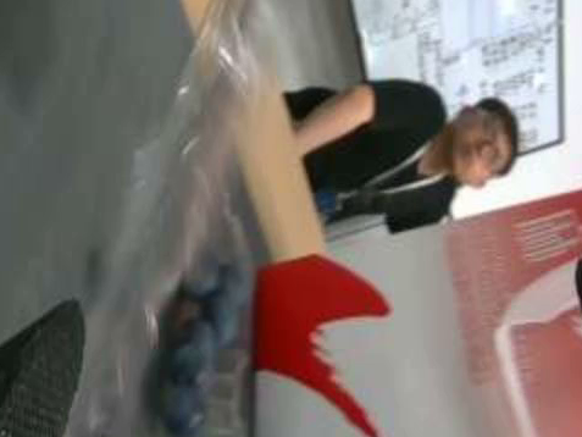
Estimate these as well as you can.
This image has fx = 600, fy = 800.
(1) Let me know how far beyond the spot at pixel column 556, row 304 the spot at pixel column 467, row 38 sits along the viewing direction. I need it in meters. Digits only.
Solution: 2.48
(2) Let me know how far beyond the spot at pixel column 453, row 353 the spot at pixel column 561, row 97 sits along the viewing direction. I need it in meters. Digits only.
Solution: 2.61
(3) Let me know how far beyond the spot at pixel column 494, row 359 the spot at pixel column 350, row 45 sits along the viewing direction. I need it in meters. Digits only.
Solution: 2.64
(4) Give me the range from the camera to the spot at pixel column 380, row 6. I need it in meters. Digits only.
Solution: 2.69
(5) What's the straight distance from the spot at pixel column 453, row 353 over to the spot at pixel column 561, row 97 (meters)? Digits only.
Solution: 2.93
